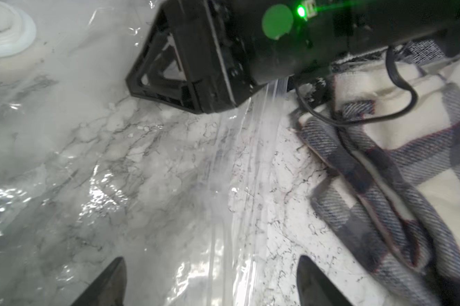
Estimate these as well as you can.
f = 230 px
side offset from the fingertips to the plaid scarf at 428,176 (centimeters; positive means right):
21.4
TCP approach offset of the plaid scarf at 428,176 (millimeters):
120
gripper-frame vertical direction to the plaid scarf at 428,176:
down
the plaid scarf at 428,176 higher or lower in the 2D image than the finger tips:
higher
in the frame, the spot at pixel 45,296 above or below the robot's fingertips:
below
